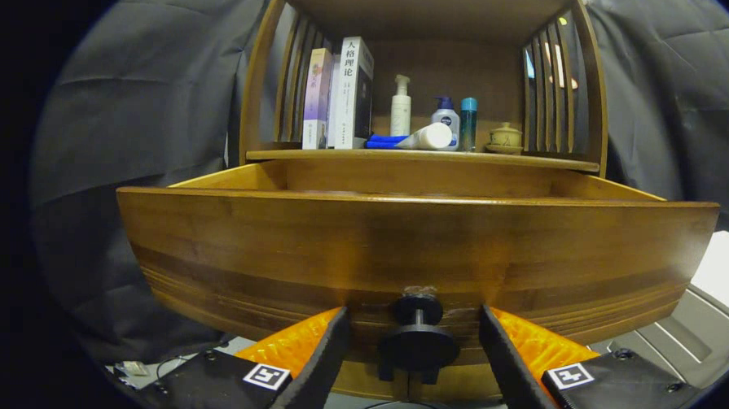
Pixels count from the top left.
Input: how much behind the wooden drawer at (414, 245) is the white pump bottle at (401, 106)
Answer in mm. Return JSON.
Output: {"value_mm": 421}
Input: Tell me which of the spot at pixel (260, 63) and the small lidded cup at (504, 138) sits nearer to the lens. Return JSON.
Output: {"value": "spot at pixel (260, 63)"}
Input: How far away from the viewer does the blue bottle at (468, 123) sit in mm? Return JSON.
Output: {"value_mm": 527}
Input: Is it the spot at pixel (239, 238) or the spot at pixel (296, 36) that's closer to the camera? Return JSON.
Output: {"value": "spot at pixel (239, 238)"}
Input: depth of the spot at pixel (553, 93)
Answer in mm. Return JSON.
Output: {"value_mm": 394}
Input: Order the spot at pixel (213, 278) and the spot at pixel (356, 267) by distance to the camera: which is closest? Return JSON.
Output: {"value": "spot at pixel (356, 267)"}
